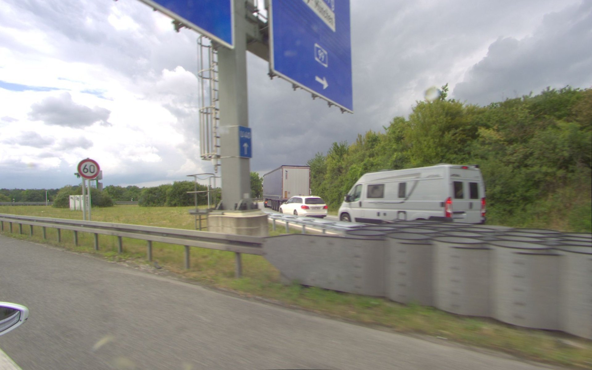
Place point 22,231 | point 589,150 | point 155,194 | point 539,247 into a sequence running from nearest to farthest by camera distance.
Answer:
point 539,247
point 22,231
point 589,150
point 155,194

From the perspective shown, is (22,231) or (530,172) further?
(530,172)

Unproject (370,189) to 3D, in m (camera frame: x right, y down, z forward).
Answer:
(2.99, -0.04, 12.27)

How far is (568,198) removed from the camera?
14.7 meters

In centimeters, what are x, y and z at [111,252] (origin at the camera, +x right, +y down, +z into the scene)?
(-473, 153, 775)

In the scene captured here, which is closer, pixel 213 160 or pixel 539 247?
pixel 539 247

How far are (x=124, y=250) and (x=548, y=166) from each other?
63.8ft

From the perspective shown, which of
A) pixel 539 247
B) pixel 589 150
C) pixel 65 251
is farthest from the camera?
pixel 589 150

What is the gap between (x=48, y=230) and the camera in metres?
12.3

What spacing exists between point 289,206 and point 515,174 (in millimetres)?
13427

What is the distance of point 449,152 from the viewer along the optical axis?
21.0 meters

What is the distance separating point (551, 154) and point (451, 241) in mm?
16849

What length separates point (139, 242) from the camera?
942cm

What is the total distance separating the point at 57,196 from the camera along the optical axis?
156 feet

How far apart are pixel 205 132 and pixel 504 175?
49.8 feet

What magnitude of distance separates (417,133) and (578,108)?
8572 millimetres

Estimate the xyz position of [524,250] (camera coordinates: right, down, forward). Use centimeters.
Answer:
(274, 69, 364)

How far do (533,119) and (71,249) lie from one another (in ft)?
78.5

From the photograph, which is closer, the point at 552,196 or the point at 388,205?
the point at 388,205

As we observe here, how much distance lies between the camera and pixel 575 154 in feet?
53.7

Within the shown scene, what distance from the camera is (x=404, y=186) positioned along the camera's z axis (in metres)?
11.8

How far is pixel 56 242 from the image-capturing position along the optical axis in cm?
957

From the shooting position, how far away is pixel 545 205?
1476cm
